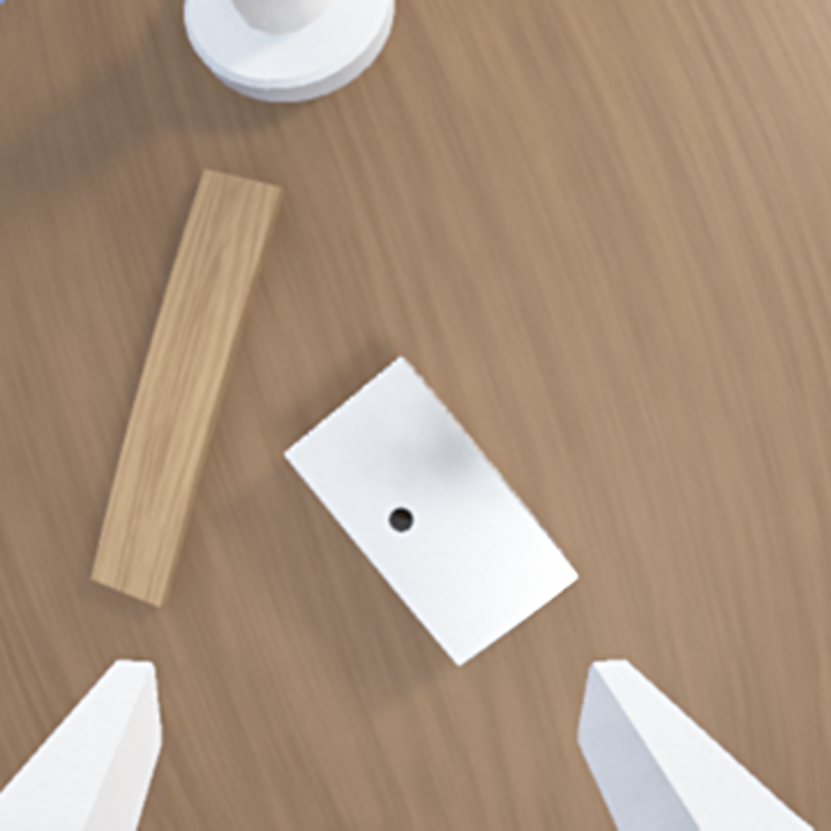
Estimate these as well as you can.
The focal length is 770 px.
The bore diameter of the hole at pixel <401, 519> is 0.4 inches.
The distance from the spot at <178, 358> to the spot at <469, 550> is 5.6 inches.
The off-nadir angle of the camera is 4°.
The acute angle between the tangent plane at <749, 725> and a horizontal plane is 0°.
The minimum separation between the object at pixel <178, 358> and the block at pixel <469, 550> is 1.5 inches.
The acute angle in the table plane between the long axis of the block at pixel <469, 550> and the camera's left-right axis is 51°.
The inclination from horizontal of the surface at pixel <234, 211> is 0°.
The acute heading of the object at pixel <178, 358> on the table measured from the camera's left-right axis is 73°.
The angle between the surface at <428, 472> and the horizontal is 0°.
